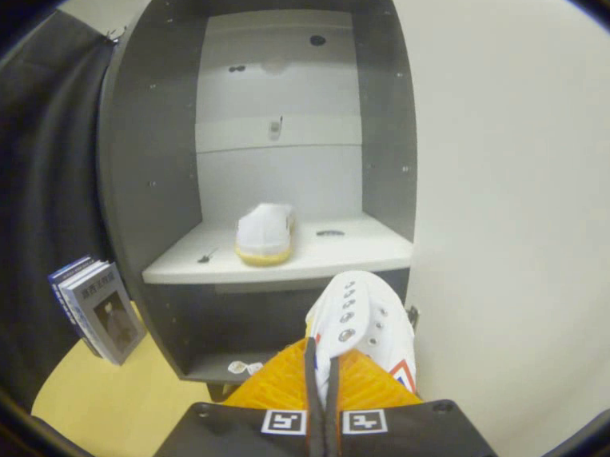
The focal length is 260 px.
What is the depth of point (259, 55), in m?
0.416
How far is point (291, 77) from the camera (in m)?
0.447
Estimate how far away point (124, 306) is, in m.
0.461
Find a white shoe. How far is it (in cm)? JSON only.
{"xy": [265, 224], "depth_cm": 25.8}
